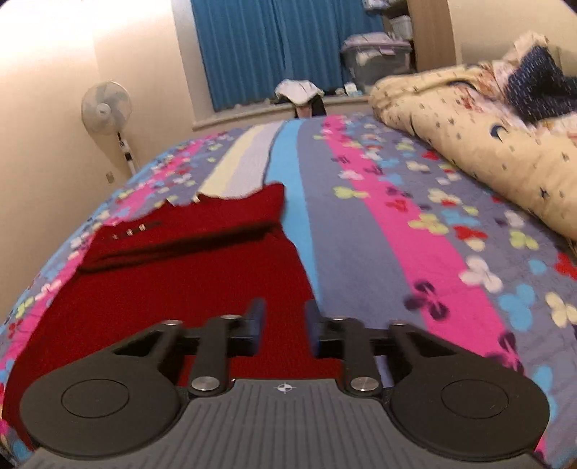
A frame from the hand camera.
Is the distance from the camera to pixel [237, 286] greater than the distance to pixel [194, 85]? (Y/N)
N.
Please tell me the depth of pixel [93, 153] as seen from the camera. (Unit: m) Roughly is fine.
1.6 meters.
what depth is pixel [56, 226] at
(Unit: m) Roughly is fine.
1.3 meters.
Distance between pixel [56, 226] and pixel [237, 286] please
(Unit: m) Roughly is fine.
1.7 meters.
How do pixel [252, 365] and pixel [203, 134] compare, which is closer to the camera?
Pixel [252, 365].
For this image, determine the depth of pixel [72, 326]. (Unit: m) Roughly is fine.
0.3 meters.
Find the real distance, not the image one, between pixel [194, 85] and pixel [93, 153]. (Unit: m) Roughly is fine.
1.0 meters.
